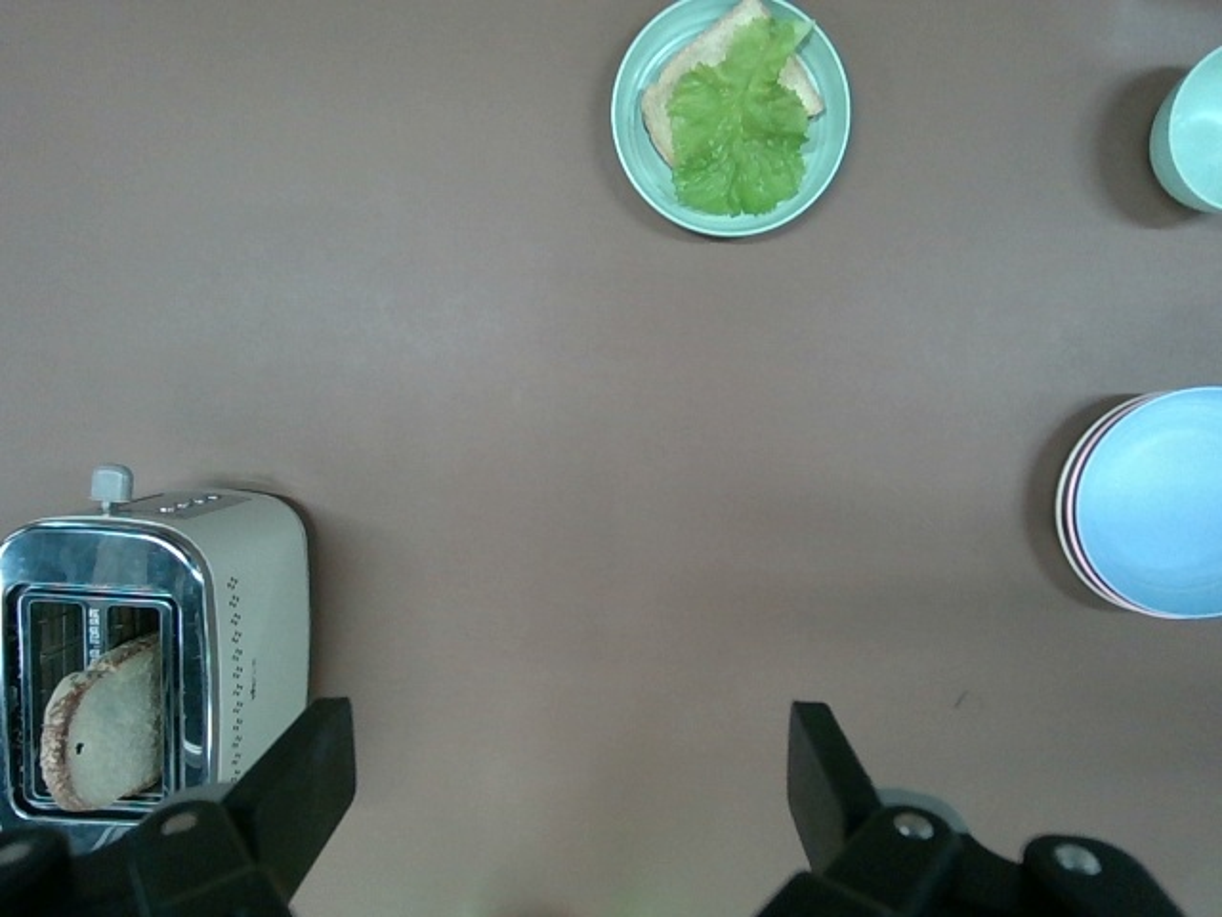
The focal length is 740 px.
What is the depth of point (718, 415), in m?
0.659
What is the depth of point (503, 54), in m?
0.627
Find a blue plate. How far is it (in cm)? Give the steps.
Location: (1165, 503)
Endpoints: (1148, 402), (1148, 612)
Size in the image = 612 − 402 = 210 px
Real size ≈ 18.6 cm
Depth = focal length × real size / size in the image = 740 × 18.6 / 210 = 65.5 cm
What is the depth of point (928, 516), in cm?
67.0
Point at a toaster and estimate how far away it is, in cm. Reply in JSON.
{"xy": [252, 621], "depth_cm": 56.1}
